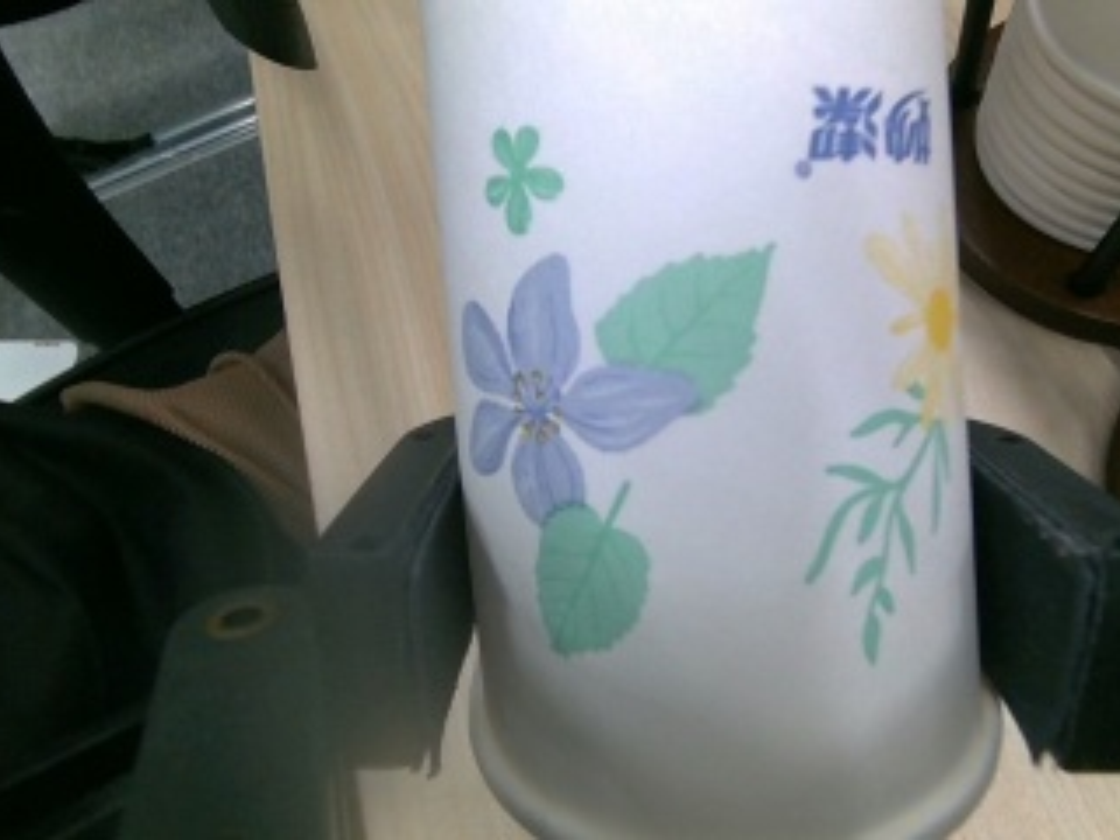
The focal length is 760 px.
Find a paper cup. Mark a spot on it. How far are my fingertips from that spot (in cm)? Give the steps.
Where the fingertips would meet: at (699, 463), depth ≈ 11.2 cm
Paper cup: at (694, 162), depth ≈ 5.4 cm
Ahead = object depth − fingertip depth = 5.4 − 11.2 = -5.8 cm
Right of the fingertips ≈ -0.5 cm
Down from the fingertips ≈ -2.5 cm
Total distance = √(ahead² + right² + down²) = √((-5.8)² + (-0.5)² + (-2.5)²) = 6.3 cm
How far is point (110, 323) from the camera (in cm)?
45.2
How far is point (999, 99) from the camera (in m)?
0.180
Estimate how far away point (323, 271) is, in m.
0.234
